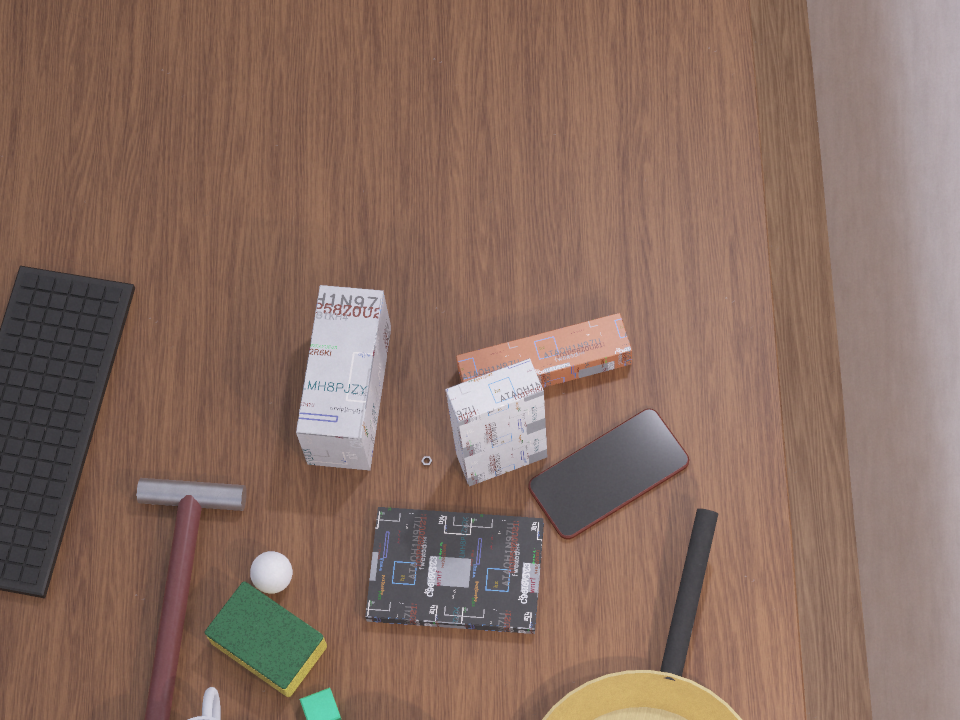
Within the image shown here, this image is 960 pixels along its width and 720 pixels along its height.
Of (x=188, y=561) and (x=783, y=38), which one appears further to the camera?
(x=783, y=38)

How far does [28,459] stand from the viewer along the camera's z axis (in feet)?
7.207

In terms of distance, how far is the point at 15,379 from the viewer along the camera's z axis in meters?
2.234

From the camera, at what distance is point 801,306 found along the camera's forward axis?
10.290 feet

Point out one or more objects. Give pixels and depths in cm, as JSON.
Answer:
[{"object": "book", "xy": [455, 570], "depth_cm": 212.6}, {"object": "box", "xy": [498, 421], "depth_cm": 204.5}]

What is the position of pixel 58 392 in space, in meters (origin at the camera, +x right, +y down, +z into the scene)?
(-0.449, 0.035, 2.229)

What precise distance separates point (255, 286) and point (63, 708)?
1.631ft

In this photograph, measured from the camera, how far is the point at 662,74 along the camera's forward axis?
7.746ft

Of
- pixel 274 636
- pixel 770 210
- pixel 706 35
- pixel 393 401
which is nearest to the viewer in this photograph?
pixel 274 636

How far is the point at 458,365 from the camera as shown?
2.196 m

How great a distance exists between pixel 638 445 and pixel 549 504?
11.3 cm

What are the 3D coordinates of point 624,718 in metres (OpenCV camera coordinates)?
(0.143, 0.355, 2.071)

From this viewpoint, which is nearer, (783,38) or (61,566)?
(61,566)

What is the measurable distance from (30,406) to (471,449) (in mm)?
491

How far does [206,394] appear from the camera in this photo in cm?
223.4

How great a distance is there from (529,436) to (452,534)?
0.430 ft

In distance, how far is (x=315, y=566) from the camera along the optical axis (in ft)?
7.063

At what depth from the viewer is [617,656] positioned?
2.100 m
